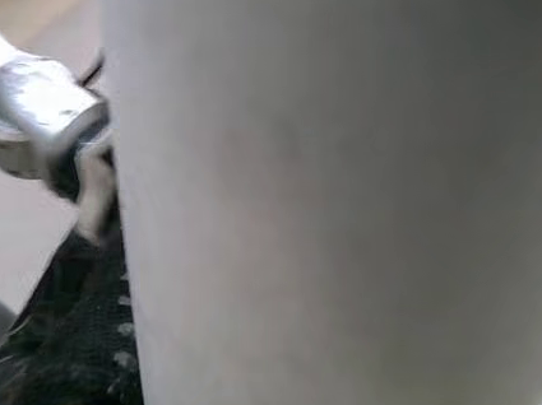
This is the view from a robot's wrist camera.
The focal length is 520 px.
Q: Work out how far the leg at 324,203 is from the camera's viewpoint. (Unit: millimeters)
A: 44 mm.
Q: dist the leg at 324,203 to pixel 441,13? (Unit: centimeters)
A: 1.7 cm.
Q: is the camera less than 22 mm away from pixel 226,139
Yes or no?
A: No.
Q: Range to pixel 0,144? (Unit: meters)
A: 0.245 m.
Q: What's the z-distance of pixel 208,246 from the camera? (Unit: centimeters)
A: 5.0 cm.
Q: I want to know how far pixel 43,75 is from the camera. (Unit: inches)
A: 10.3 in.
